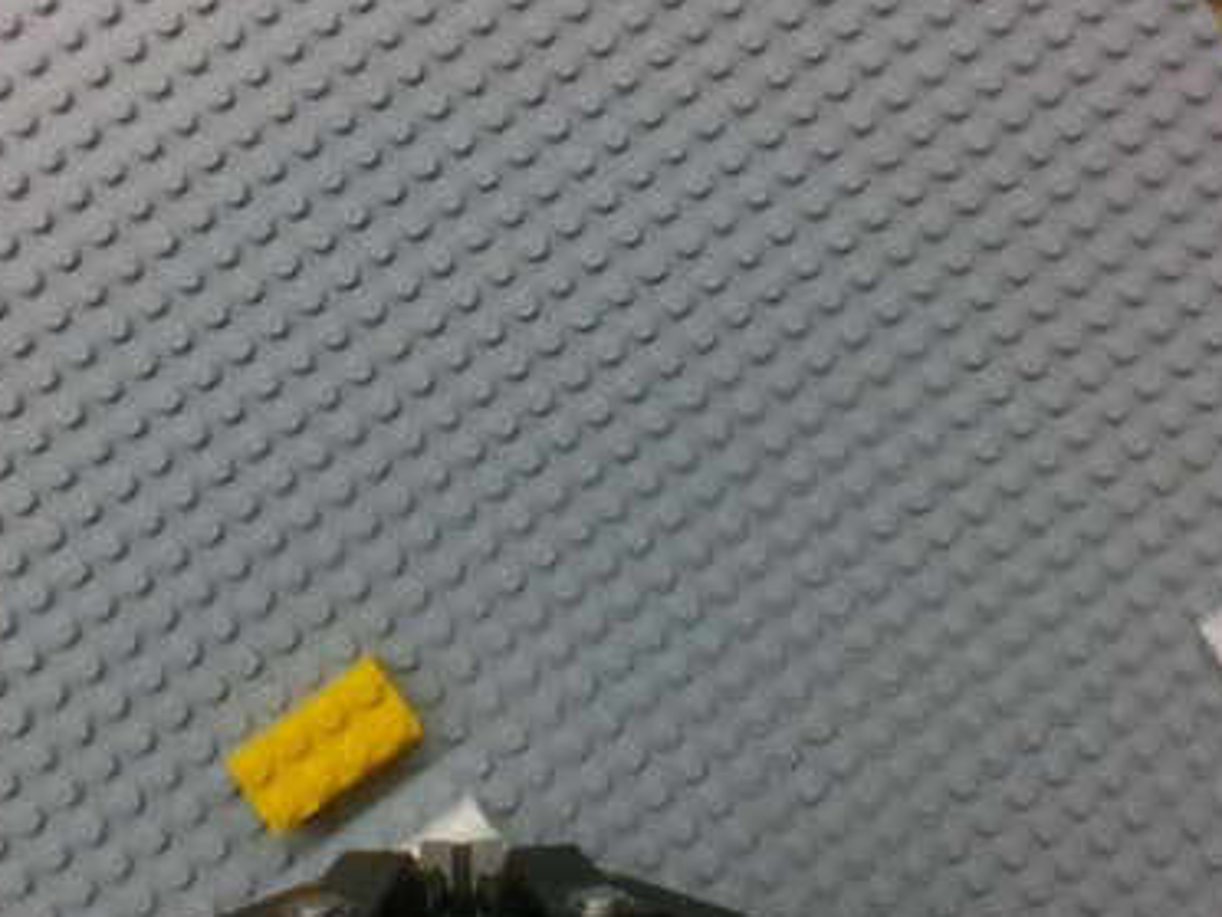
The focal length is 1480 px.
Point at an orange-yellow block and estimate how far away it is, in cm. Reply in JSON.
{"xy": [349, 731], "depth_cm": 26.6}
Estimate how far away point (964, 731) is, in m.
0.278
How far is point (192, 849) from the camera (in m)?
0.273
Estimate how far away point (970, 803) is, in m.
0.279
